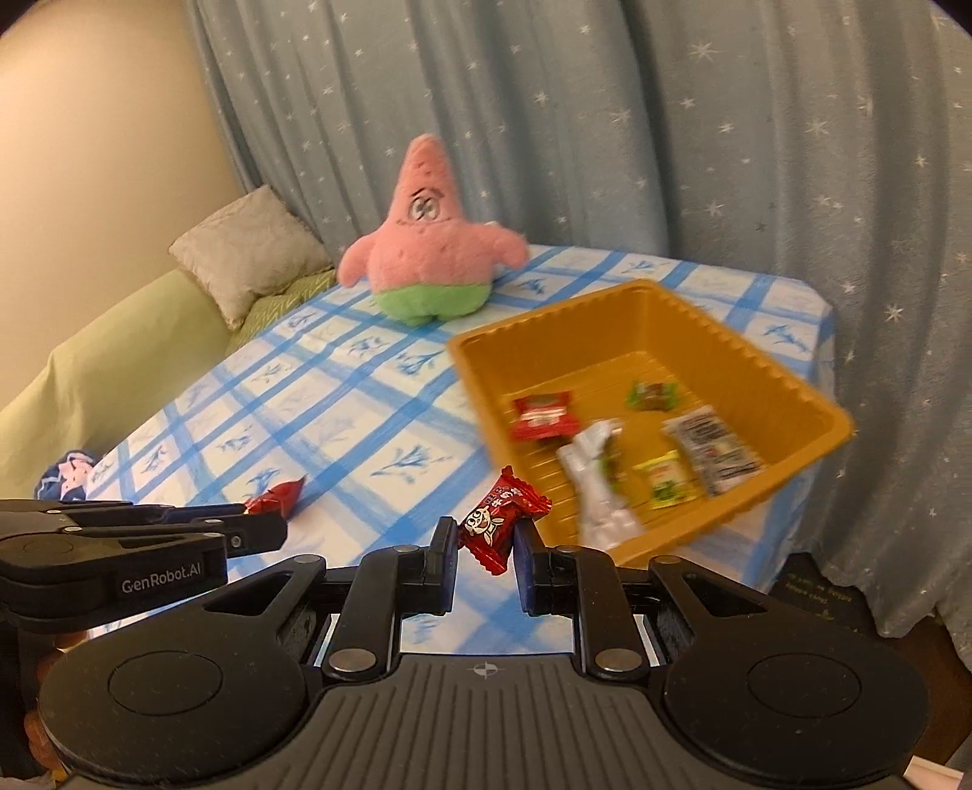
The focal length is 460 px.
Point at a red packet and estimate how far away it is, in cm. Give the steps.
Pixel: (543, 414)
Endpoints: (516, 420), (572, 413)
Size in the image = √((572 − 516)² + (420 − 413)²) = 56 px
Real size ≈ 4.3 cm
Depth = focal length × real size ÷ size in the image = 460 × 4.3 ÷ 56 = 35.3 cm
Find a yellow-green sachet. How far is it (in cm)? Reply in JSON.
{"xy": [666, 480], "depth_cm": 29.1}
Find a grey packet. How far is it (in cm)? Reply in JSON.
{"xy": [714, 449], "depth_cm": 28.5}
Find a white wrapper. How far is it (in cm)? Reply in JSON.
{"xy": [598, 485], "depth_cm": 28.7}
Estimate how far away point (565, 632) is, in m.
0.245
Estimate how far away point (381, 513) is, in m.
0.357
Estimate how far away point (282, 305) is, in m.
1.118
